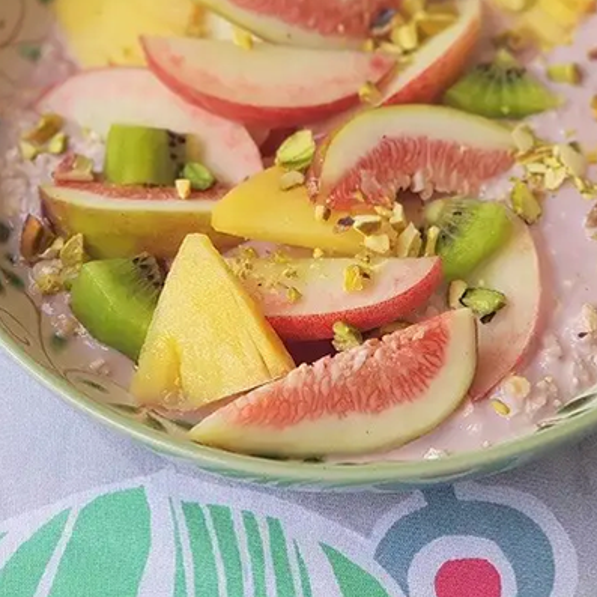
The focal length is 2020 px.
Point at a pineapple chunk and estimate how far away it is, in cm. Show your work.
Position in the image: (205, 336)
Opposite edges: (194, 408), (215, 247)
Apparent size = sqrt((215 - 194)^2 + (408 - 247)^2) = 162 px
True size: about 3.4 cm
Distance from the camera = focal length * true size / apparent size = 2020 * 3.4 / 162 = 42.4 cm
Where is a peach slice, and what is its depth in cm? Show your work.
Position in the image: (354, 394)
Opposite edges: (200, 442), (474, 355)
Apparent size = sqrt((474 - 200)^2 + (442 - 355)^2) = 287 px
True size: about 6.0 cm
Distance from the camera = focal length * true size / apparent size = 2020 * 6.0 / 287 = 42.2 cm
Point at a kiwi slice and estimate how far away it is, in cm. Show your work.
Position in the image: (500, 90)
Opposite edges: (445, 90), (561, 101)
Apparent size = sqrt((561 - 445)^2 + (101 - 90)^2) = 117 px
True size: about 2.7 cm
Distance from the camera = focal length * true size / apparent size = 2020 * 2.7 / 117 = 46.6 cm
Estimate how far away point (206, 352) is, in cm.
42.5
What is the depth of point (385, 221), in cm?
44.9
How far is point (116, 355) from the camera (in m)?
0.438
